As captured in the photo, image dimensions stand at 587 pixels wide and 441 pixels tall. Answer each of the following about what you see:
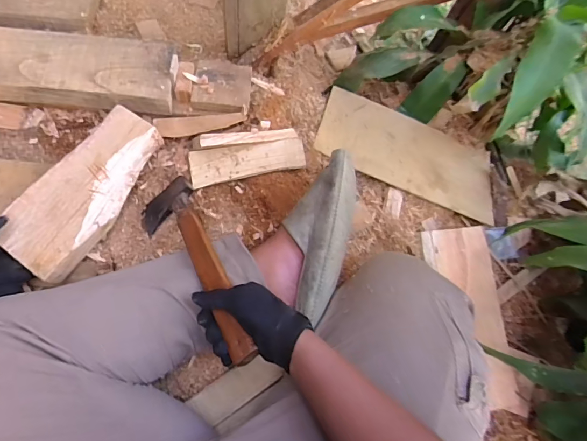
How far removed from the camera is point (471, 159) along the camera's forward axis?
939mm

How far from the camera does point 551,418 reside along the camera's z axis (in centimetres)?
68.4

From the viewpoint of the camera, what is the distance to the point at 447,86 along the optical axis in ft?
3.008

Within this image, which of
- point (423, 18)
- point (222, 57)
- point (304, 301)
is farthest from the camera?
point (423, 18)

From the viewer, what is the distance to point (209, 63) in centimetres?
69.0

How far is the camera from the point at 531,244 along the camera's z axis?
0.869 metres

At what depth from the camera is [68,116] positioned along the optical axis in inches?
27.02

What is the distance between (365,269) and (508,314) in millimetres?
388

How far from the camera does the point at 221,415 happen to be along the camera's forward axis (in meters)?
0.601

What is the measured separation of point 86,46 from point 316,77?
0.555 meters

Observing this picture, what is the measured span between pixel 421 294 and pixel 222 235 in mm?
318

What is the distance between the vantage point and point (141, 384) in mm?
527

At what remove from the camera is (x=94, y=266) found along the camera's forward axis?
0.602 m

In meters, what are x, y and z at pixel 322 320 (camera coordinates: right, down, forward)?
(0.040, 0.147, 0.607)

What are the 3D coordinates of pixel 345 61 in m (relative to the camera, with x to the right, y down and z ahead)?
(0.142, -0.449, 1.077)

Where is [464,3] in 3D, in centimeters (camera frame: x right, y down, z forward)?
(39.8, -51.3, 92.5)

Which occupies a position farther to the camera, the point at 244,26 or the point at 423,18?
the point at 423,18

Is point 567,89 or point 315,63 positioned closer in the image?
point 567,89

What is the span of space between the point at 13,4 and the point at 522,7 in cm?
104.0

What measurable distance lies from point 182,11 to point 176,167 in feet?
1.389

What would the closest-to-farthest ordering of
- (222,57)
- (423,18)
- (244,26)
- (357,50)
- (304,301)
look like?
(304,301) < (244,26) < (222,57) < (423,18) < (357,50)

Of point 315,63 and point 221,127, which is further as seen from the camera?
point 315,63

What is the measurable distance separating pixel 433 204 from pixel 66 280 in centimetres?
70.1
